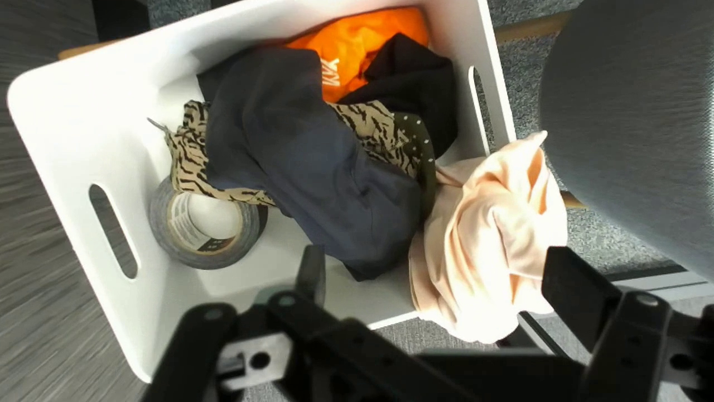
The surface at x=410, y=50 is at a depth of 16 inches.
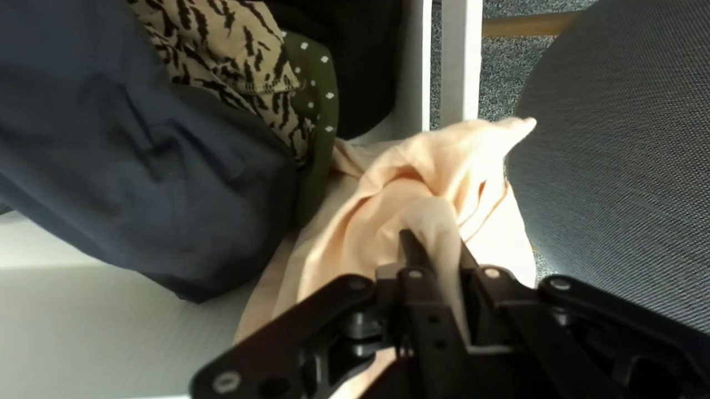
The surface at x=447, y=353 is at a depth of 3 inches.
